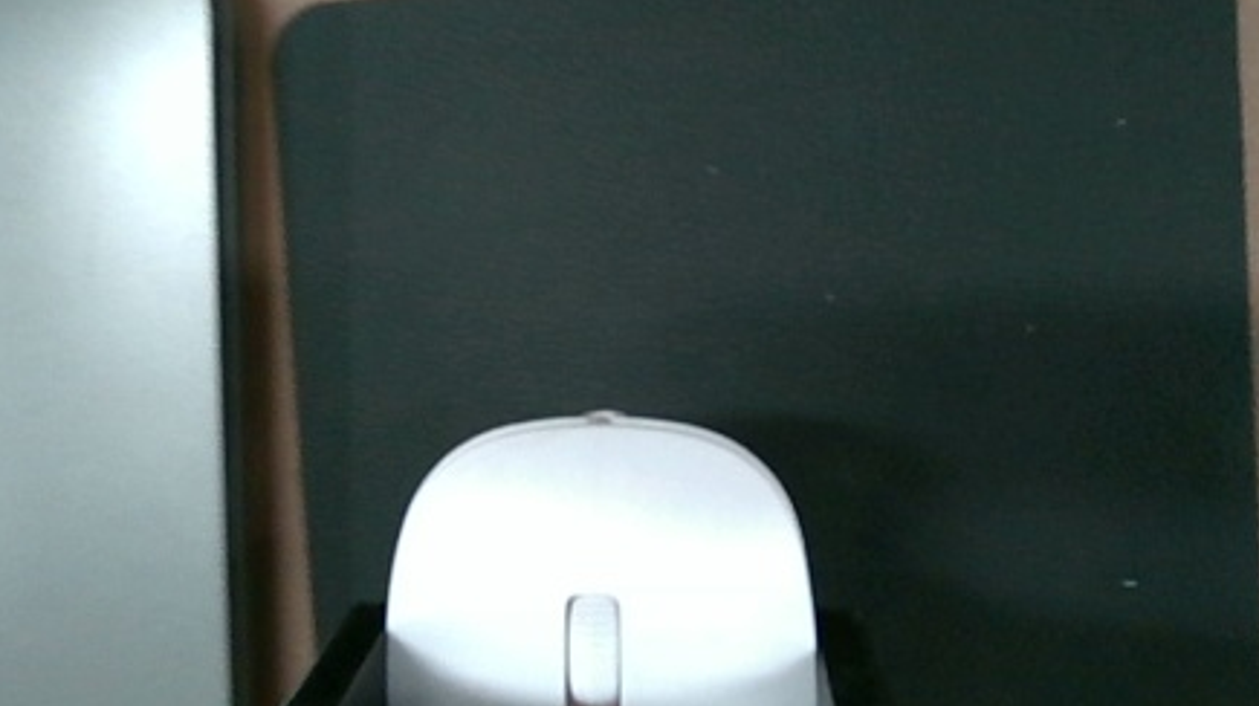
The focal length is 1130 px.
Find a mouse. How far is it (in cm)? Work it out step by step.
Pixel: (603, 661)
Edges: (389, 688), (817, 688)
Apparent size = 817 - 389 = 428 px
Real size ~ 5.4 cm
Depth = focal length * real size / apparent size = 1130 * 5.4 / 428 = 14.3 cm
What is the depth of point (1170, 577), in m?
0.179
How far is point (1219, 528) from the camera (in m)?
0.178
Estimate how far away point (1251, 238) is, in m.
0.177
